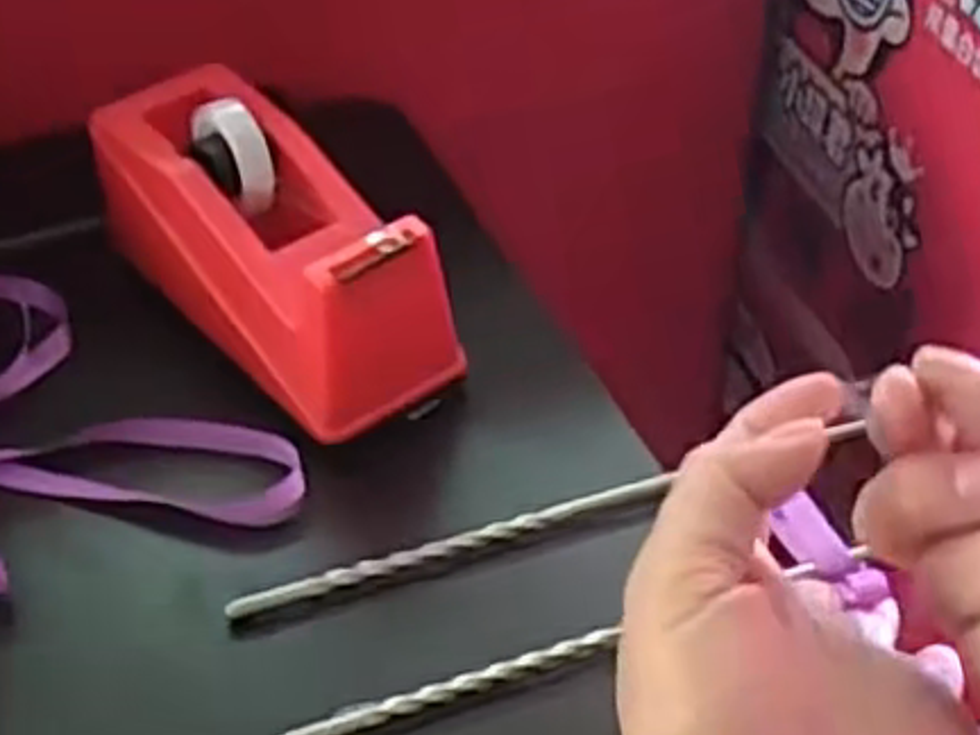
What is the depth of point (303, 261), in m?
0.44
